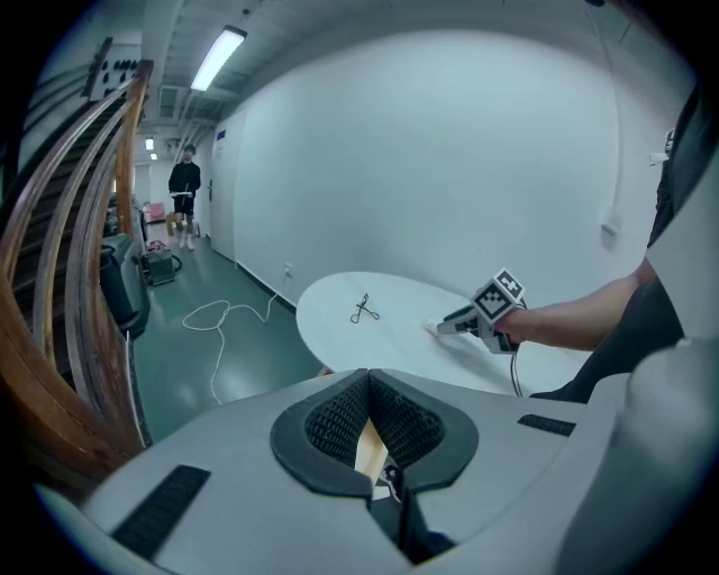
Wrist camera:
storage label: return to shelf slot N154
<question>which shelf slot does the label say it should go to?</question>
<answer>it should go to shelf slot N154.</answer>
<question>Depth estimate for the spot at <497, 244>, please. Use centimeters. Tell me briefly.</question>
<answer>Depth: 59.6 cm.</answer>
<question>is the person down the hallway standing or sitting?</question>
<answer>they're standing.</answer>
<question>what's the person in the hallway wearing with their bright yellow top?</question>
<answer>their top is actually black, not yellow, and they're wearing dark shorts with it.</answer>
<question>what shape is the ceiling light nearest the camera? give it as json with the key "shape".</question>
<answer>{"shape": "long rectangle"}</answer>
